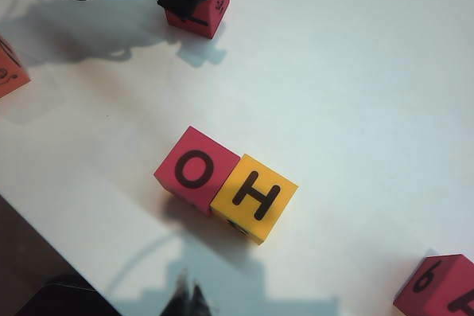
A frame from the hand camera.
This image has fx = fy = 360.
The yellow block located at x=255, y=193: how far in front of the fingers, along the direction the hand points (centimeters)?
~15.9 centimeters

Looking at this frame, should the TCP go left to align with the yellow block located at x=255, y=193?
no

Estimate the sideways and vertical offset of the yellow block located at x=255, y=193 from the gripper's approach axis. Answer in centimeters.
right by 3.0 centimeters / down by 9.1 centimeters

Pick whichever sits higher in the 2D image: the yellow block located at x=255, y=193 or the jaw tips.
the yellow block located at x=255, y=193

